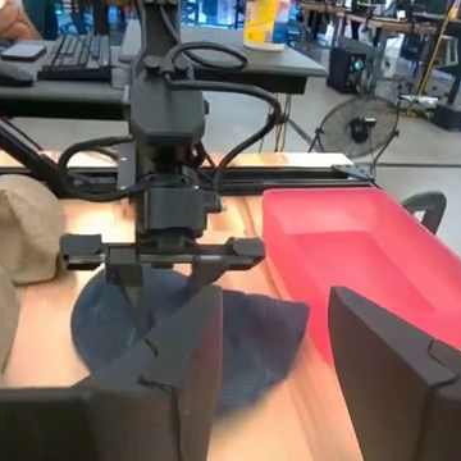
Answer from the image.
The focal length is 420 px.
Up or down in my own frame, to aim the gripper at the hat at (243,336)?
The gripper should go down.
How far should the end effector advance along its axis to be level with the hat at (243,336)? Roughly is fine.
Something like 10 in.
